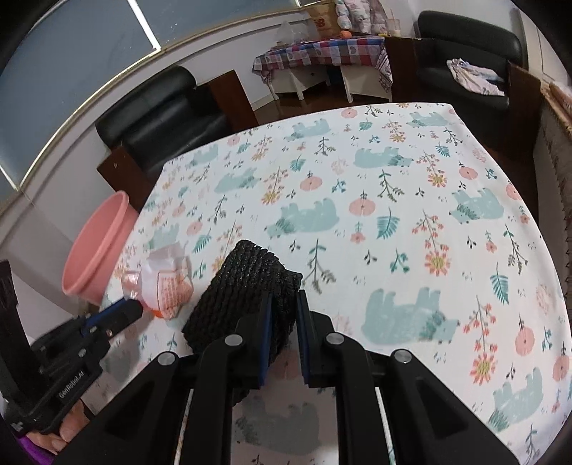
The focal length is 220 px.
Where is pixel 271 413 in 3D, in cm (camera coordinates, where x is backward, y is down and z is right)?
(-10.7, 10.6, -0.8)

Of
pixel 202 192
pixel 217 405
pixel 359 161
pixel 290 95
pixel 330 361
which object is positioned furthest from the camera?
pixel 290 95

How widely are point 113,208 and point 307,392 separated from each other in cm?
47.9

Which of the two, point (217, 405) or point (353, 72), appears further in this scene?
point (353, 72)

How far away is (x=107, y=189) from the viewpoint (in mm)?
1331

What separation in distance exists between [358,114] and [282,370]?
1.038ft

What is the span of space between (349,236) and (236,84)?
4.029ft

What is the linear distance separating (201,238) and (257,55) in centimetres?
218.6

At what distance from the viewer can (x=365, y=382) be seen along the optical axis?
5.5 cm

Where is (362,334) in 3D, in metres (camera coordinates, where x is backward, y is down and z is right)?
(-0.122, 0.057, 0.048)

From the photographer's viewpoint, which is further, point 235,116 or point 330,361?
point 235,116

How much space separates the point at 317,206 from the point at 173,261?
13.3 centimetres

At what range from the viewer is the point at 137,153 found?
3.690ft

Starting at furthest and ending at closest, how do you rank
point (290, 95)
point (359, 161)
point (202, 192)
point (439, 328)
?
point (290, 95) > point (202, 192) > point (359, 161) > point (439, 328)

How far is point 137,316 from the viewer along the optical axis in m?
0.143

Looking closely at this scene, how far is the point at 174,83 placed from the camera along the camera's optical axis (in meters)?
1.120

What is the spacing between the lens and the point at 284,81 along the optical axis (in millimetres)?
1618

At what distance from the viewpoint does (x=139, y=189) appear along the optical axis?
94.5cm

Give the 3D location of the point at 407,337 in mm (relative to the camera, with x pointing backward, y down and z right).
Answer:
(-110, 58, 74)

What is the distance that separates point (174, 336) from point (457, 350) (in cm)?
21.5

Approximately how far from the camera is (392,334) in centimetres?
11.5

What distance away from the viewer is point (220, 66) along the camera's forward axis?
4.552 ft
